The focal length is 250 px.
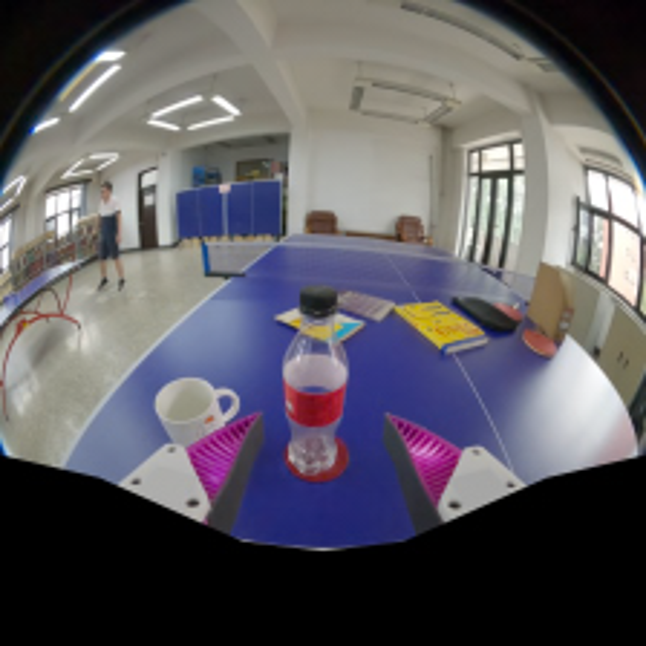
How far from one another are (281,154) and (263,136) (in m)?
1.070

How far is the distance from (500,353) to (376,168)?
20.017 feet

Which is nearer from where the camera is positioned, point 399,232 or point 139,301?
point 139,301

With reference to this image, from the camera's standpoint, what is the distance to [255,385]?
17.75 inches

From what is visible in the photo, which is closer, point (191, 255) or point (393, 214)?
point (191, 255)

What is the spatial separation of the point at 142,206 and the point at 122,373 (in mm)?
7118

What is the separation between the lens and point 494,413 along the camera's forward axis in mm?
379

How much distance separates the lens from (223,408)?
390 millimetres

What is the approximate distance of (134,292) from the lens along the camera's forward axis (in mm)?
3006

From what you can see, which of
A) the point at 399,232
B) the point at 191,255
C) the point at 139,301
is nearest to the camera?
the point at 139,301

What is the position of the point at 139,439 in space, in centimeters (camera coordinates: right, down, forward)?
(-29.8, 19.1, 29.0)

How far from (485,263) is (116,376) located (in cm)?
591.2

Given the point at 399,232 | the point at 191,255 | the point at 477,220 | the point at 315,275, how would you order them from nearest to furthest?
1. the point at 315,275
2. the point at 477,220
3. the point at 191,255
4. the point at 399,232

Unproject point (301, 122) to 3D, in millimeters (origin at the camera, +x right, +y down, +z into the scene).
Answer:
(-494, -4474, 4297)

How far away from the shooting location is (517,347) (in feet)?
1.972

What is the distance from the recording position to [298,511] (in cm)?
23.9

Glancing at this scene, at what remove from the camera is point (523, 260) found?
2.502 metres

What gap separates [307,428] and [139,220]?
8.798 metres

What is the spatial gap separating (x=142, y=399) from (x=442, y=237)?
269.63 inches

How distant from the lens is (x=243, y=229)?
5.858 meters

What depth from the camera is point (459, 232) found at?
510.4 centimetres

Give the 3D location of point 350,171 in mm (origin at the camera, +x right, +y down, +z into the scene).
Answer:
(656, -3663, 5334)

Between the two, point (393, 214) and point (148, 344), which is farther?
point (393, 214)
